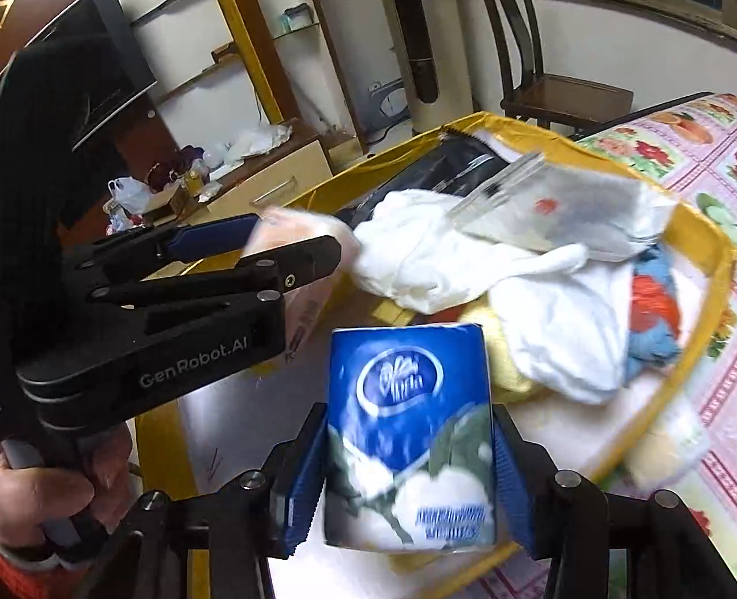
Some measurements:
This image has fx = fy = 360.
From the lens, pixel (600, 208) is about 5 inches away.
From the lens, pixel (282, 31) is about 54 inches away.
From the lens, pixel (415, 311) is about 6 inches away.
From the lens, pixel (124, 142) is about 53 inches away.
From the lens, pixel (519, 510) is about 3 inches away.
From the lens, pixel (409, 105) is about 70 inches away.
